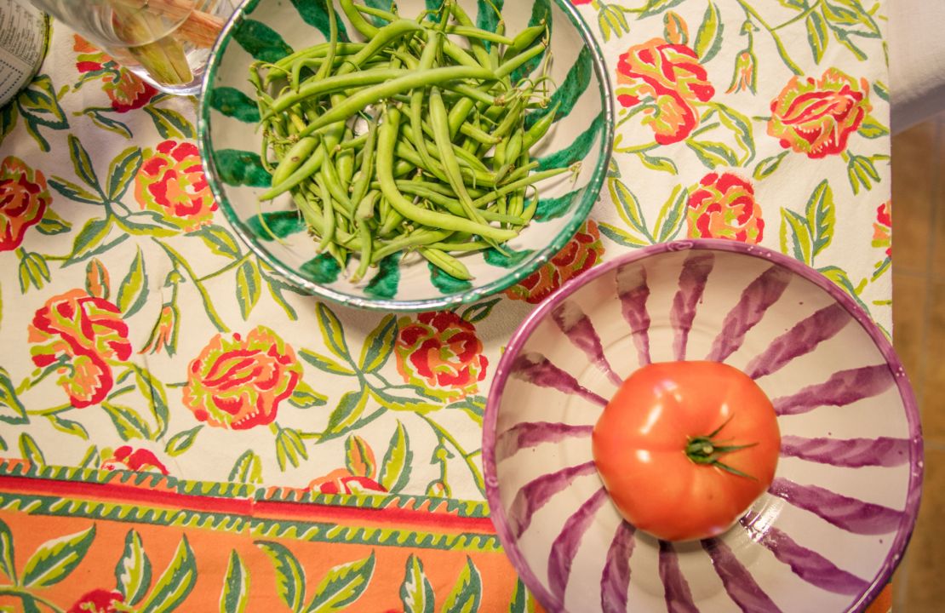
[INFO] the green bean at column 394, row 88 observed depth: 417 millimeters
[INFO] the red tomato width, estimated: 89 millimeters
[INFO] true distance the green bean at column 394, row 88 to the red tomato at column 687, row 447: 234 millimeters
